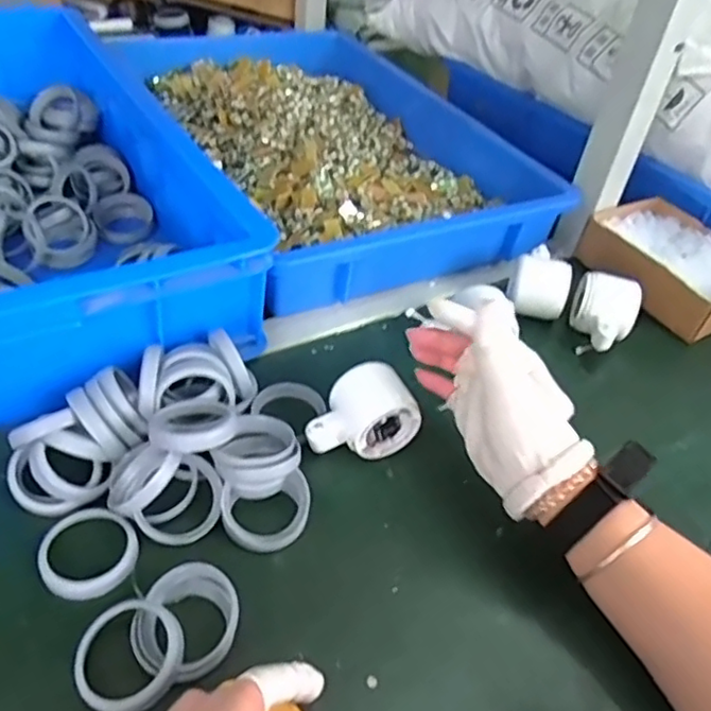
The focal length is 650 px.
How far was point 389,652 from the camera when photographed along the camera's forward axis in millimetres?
394

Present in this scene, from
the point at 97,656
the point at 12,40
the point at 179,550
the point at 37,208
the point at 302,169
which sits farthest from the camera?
the point at 12,40

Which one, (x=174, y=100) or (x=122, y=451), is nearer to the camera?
(x=122, y=451)

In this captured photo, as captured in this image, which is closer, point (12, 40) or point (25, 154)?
point (25, 154)

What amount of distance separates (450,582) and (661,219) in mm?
534

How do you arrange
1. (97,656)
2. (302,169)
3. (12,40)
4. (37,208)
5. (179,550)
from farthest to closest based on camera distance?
(12,40)
(302,169)
(37,208)
(179,550)
(97,656)

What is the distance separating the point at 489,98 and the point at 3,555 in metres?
0.90

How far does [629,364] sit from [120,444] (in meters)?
0.47

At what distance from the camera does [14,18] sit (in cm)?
85.3

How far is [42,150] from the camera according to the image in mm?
724

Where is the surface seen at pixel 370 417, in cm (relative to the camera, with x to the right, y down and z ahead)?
(1.1, 4.6, 47.7)

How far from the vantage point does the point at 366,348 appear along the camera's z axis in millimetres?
610

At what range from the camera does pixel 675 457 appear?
538 millimetres

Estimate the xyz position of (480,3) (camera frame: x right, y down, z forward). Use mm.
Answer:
(182, -514, 947)

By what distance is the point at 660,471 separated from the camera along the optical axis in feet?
1.71

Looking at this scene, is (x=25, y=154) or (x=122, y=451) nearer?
(x=122, y=451)

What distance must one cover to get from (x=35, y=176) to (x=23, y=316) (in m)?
0.35

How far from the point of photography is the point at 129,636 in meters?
0.37

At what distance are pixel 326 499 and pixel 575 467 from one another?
17.5 centimetres

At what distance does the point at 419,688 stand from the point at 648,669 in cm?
13.7

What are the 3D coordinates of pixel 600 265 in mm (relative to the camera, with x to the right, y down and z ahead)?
(260, -95, 688)

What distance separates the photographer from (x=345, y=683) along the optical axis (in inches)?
14.82

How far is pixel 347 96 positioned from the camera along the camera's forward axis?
904 millimetres
